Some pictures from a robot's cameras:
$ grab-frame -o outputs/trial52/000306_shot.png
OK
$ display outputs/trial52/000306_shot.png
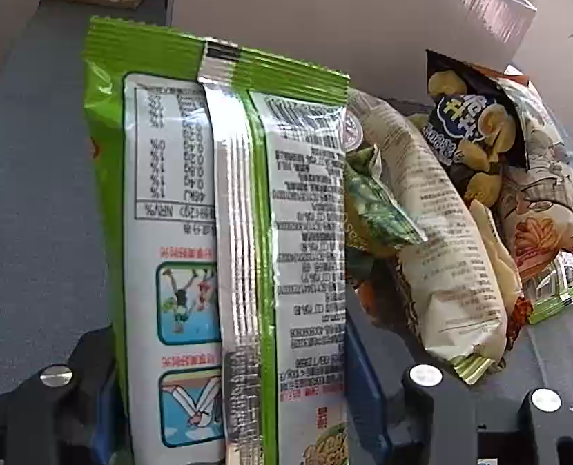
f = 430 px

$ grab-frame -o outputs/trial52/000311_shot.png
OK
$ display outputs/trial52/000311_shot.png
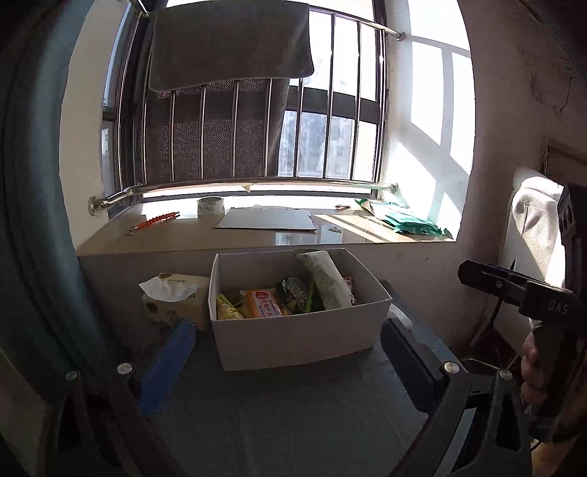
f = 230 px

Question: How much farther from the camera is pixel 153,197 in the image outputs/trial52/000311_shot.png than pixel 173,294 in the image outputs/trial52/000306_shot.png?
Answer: 32.5 inches.

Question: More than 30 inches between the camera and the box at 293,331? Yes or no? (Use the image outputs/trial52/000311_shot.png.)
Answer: No.

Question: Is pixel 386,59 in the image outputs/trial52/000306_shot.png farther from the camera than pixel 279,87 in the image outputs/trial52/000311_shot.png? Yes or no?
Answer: No.

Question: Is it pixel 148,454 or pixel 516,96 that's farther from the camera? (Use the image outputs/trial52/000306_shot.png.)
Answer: Pixel 516,96.

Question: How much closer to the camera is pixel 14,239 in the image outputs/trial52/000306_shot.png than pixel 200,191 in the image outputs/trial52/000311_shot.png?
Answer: 29.7 inches.

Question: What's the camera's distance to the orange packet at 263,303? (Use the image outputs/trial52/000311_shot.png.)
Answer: 16.5 inches.

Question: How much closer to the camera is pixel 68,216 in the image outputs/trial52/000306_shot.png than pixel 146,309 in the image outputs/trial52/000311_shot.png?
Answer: 7.1 inches.

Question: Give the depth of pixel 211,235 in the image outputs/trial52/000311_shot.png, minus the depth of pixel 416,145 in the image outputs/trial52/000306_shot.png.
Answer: 13.2 inches.

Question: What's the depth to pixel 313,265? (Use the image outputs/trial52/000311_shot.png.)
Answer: 16.8 inches.

